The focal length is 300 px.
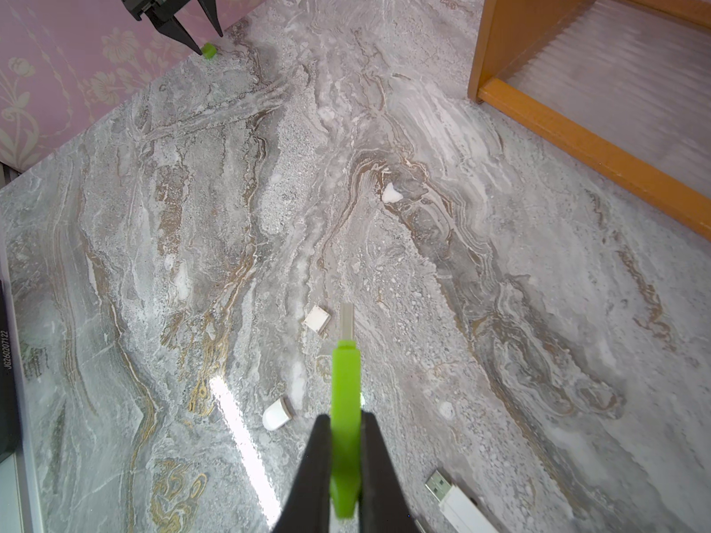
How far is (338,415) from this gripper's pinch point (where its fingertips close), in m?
0.019

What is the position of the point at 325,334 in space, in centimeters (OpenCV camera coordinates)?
(-2.6, 5.3, 25.1)

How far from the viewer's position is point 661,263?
0.231 metres

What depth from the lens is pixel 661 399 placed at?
203 millimetres

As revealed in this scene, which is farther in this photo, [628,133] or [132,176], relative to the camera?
[132,176]

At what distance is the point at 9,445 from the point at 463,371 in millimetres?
394

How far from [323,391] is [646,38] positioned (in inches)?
16.94

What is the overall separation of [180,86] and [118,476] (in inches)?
16.80

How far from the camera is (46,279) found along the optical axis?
319 millimetres

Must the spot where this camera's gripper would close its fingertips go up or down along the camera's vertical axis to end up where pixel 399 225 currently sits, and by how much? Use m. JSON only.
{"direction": "up", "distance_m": 0.084}

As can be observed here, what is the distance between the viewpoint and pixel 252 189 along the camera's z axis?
0.316 m

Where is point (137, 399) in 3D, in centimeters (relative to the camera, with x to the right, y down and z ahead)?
(-19.3, 11.0, 25.6)

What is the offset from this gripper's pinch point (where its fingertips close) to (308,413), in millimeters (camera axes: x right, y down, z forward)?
(-33, 57, 135)

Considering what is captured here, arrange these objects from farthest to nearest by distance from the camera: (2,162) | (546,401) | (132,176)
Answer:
1. (2,162)
2. (132,176)
3. (546,401)

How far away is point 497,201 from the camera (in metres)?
0.268

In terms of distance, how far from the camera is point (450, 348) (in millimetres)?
232

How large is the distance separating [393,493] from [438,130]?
30.5 centimetres

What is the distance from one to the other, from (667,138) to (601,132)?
0.047 m

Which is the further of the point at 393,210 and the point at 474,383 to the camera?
the point at 393,210

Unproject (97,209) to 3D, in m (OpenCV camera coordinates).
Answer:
(-0.310, -0.064, 0.343)

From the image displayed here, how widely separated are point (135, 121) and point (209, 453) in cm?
40.1

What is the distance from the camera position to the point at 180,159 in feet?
1.145

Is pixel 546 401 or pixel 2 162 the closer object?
pixel 546 401

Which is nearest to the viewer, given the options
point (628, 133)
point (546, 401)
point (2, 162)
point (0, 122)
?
point (546, 401)

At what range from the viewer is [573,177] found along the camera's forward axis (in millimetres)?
265

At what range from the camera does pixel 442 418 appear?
217 millimetres

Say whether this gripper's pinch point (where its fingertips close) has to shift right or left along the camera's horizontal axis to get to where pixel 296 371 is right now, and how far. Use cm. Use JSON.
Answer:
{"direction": "left", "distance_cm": 4.5}
